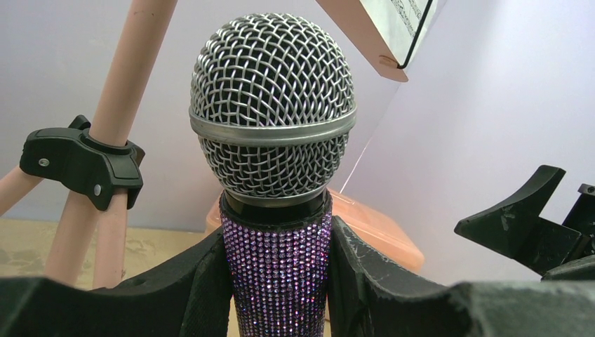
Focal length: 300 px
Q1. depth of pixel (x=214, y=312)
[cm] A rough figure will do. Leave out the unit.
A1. 9

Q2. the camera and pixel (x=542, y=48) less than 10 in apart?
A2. Nope

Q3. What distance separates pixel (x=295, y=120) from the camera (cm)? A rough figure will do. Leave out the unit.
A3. 7

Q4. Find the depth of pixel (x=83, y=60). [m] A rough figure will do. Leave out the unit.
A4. 0.46

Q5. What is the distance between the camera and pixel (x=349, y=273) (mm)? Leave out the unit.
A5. 84

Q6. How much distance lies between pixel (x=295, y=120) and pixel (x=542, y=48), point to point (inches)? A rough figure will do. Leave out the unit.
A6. 32

